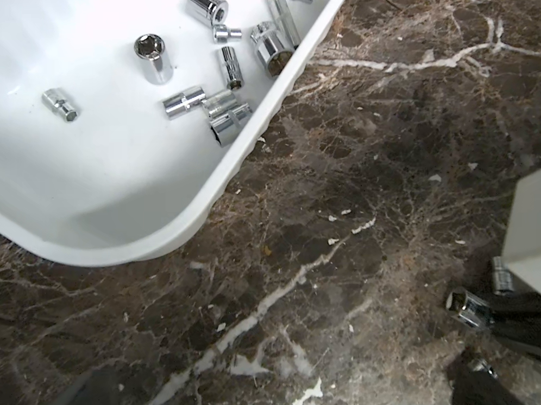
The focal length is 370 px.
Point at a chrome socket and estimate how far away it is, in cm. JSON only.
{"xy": [208, 5], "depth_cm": 24.2}
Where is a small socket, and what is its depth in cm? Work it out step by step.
Pixel: (56, 100)
Edges: (46, 91), (74, 119)
Span in pixels = √((74 − 46)² + (119 − 91)²) = 40 px
Real span ≈ 2.3 cm
Distance from the camera = focal length × real span ÷ span in pixels = 370 × 2.3 ÷ 40 = 21.3 cm
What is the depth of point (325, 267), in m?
0.211
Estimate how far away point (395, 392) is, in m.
0.192
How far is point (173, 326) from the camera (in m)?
0.192
